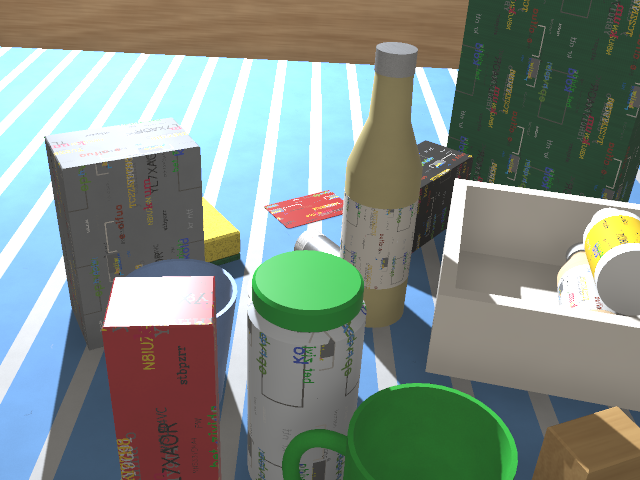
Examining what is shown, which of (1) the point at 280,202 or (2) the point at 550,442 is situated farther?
(1) the point at 280,202

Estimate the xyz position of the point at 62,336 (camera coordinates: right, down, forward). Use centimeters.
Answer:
(-20.8, 7.8, 58.5)

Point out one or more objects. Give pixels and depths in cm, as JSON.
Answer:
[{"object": "bottle", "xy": [615, 258], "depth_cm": 52.3}, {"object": "box", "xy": [123, 207], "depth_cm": 52.5}]

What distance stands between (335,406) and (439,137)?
0.627 meters

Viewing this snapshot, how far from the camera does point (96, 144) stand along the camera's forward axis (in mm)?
525

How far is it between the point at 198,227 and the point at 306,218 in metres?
0.218

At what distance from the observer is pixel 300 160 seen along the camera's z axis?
89.1 centimetres

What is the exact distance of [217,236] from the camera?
668 mm

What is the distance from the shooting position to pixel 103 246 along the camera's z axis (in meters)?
0.532

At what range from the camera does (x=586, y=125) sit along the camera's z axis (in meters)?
0.690

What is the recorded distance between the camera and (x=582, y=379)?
541mm

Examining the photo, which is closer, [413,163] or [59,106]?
[413,163]

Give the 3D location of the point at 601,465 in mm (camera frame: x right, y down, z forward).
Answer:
(164, 131, 420)

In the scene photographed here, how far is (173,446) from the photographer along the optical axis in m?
0.344

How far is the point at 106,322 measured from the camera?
307 mm

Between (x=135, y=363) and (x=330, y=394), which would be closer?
(x=135, y=363)

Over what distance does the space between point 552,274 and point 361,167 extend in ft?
0.842

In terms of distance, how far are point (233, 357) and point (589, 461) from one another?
274 mm
